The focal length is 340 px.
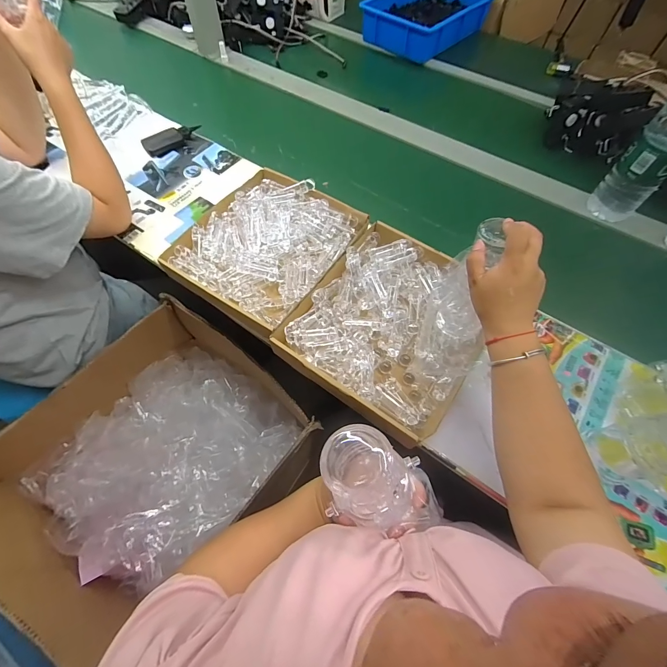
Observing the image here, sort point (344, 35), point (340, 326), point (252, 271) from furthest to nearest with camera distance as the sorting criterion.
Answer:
point (344, 35), point (252, 271), point (340, 326)

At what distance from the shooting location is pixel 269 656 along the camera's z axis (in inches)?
8.71

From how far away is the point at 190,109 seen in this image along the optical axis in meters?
0.925

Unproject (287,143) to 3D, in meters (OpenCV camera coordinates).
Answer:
(-0.117, -0.484, 0.864)

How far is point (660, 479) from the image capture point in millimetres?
422

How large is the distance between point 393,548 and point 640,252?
78.1cm

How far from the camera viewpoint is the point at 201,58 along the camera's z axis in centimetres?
107.8

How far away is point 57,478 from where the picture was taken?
26.56 inches

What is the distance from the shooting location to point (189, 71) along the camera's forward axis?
3.449 feet

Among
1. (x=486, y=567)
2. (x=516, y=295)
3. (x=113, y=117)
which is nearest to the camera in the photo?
(x=486, y=567)

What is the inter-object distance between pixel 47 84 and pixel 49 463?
73.0 cm

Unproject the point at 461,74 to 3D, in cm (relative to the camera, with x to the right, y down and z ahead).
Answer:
(40.4, -81.7, 106.9)

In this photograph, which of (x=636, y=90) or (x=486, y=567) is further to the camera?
(x=636, y=90)

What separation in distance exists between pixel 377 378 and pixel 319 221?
0.324 m

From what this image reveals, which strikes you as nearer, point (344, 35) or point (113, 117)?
point (113, 117)

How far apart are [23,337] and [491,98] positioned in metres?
1.361

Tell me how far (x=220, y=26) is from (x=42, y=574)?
4.700ft

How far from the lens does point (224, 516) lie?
0.638 meters

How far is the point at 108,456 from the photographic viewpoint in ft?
2.593

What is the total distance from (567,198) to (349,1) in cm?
117.8

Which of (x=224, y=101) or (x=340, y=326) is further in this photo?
(x=224, y=101)

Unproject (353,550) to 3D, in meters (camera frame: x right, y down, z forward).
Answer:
(0.018, 0.198, 0.310)

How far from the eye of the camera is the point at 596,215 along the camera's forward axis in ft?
2.410
